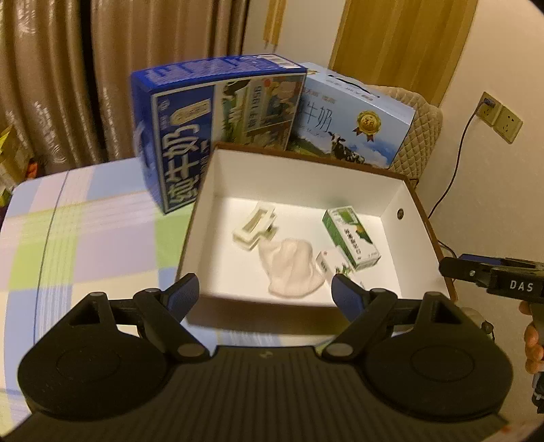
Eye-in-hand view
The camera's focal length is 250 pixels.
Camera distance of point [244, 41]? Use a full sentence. The distance between the lens and point [244, 41] is 105.3cm.
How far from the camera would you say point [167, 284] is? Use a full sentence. Seen from the camera, point [167, 284] lies at a depth of 33.6cm.
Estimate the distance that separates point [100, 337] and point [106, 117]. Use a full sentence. Between point [100, 337] and point [106, 117], the distance is 147.0cm.
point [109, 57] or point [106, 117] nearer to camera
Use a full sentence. In this photo, of point [109, 57] and point [106, 117], the one closer to the camera is point [109, 57].
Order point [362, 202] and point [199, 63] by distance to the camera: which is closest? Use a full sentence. In the comparison between point [362, 202] and point [199, 63], the closer to the camera is point [199, 63].
